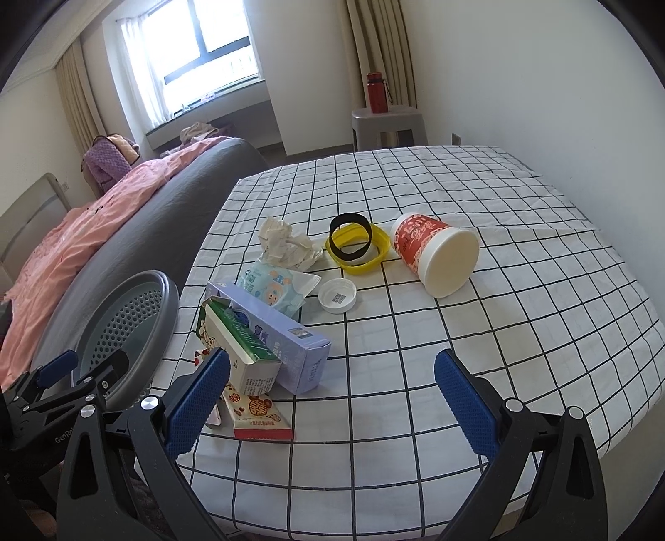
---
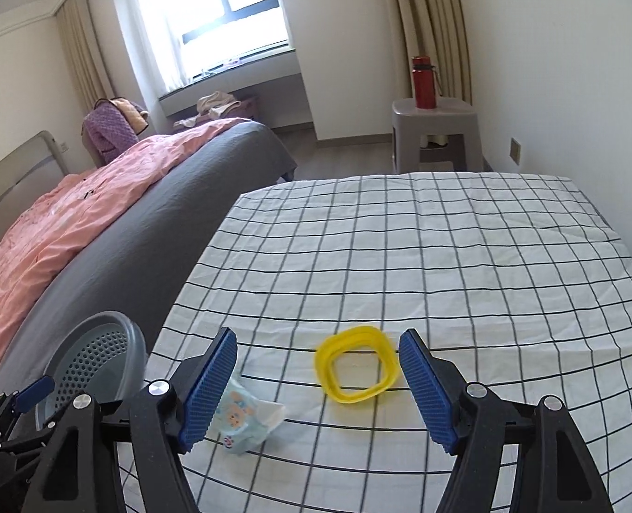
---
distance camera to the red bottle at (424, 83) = 29.8 in
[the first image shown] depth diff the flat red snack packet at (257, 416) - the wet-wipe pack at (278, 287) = -3.3 in
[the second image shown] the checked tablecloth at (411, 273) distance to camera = 12.9 in
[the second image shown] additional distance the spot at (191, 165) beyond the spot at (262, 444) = 22.7 in
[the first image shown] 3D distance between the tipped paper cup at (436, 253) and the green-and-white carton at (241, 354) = 6.9 in
